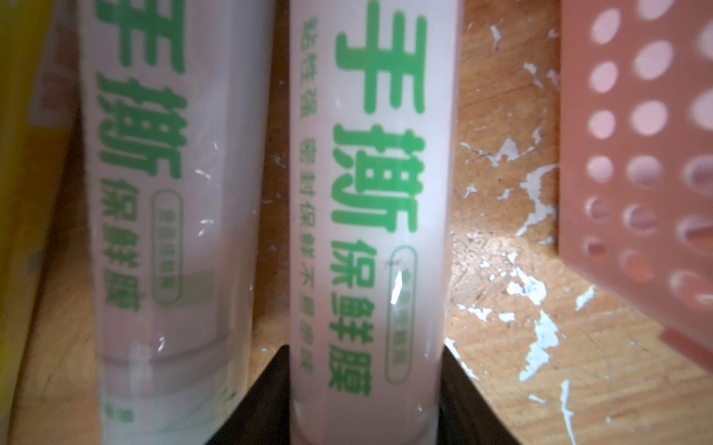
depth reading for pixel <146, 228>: 6.6 centimetres
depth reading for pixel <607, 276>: 9.4 centimetres
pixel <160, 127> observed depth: 6.0 centimetres
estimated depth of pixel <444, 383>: 7.8 centimetres
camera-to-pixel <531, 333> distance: 12.9 centimetres
